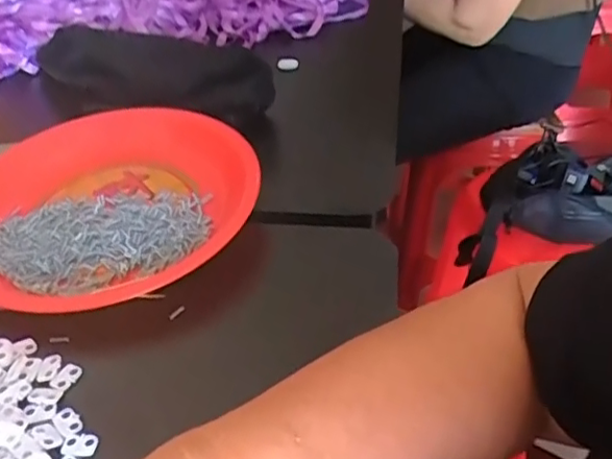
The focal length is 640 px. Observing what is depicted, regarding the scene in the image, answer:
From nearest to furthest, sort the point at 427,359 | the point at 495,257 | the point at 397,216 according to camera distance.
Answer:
the point at 427,359 → the point at 495,257 → the point at 397,216

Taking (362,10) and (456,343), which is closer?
(456,343)

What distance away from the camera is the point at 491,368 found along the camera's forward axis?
31.3cm

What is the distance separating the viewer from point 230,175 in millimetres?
495

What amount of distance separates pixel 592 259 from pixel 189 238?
26.6 cm

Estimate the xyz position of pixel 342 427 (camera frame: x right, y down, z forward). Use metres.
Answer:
(0.015, 0.084, 0.271)

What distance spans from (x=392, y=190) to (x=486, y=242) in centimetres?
29.0

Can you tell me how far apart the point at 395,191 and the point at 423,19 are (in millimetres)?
299

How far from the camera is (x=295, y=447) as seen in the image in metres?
0.256

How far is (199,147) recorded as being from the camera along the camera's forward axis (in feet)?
1.725

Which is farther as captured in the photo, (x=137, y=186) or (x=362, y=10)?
(x=362, y=10)

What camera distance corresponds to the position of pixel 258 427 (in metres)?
0.258

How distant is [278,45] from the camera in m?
0.769

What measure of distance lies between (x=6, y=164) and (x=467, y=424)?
404mm

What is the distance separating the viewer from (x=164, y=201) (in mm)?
495

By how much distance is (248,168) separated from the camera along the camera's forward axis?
0.488 metres

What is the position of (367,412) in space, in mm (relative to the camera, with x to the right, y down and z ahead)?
(27, 80, 281)

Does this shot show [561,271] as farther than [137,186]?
No

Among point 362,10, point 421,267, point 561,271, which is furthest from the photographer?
point 421,267

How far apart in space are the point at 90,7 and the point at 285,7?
240 millimetres

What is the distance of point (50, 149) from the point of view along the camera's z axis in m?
0.521

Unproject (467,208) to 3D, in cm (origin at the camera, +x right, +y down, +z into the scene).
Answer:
(26.5, -3.5, 105.1)
